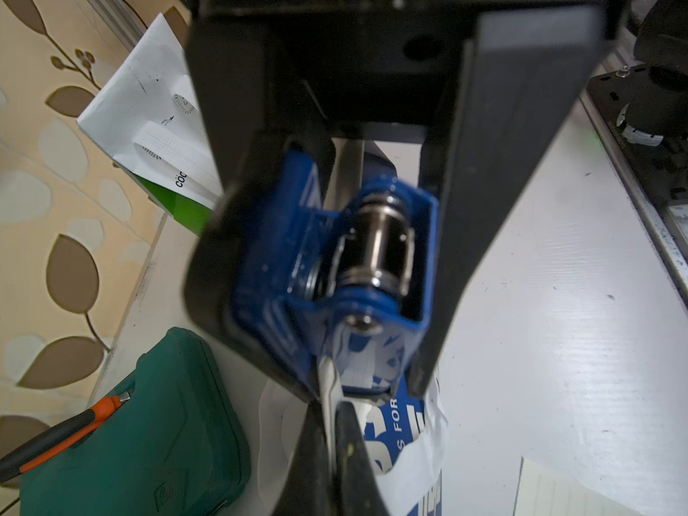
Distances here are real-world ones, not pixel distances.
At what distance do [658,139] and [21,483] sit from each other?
80.6cm

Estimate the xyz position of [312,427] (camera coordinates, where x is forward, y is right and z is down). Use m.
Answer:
(0.080, -0.009, 0.044)

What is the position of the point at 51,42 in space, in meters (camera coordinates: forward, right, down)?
(0.434, -0.463, -0.319)

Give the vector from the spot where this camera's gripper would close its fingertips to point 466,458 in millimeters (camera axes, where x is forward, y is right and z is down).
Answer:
(167, 113, 117)

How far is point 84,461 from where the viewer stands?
0.305m

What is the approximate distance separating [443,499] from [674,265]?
296mm

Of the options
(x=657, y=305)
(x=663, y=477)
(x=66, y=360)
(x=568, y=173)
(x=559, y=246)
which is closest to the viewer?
(x=663, y=477)

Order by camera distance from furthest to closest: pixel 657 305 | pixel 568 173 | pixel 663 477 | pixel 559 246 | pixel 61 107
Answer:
pixel 61 107 > pixel 568 173 > pixel 559 246 > pixel 657 305 > pixel 663 477

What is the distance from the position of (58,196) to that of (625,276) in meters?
0.732

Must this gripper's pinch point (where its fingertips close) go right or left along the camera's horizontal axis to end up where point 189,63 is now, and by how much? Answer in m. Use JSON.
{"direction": "left", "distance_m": 0.029}

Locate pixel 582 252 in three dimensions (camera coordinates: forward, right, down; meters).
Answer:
(0.315, 0.250, -0.005)

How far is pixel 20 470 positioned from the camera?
0.282m

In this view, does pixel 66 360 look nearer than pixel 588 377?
No

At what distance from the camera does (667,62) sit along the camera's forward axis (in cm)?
28.1

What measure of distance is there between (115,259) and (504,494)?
2.029 feet

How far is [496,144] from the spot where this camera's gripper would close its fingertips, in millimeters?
87

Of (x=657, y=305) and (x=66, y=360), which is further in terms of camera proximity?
(x=66, y=360)

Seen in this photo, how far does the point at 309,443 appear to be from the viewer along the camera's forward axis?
7.4 cm

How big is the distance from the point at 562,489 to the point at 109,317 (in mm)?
624

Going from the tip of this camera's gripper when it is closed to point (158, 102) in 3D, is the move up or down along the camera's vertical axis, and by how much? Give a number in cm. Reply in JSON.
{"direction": "up", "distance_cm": 18.3}

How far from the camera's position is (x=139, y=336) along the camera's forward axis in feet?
1.443

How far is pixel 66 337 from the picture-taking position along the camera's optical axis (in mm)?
412

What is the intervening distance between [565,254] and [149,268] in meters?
0.623

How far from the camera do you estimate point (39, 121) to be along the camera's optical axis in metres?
0.408

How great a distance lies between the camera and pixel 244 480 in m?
0.285

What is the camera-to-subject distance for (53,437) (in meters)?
0.286

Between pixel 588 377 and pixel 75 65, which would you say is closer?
pixel 588 377
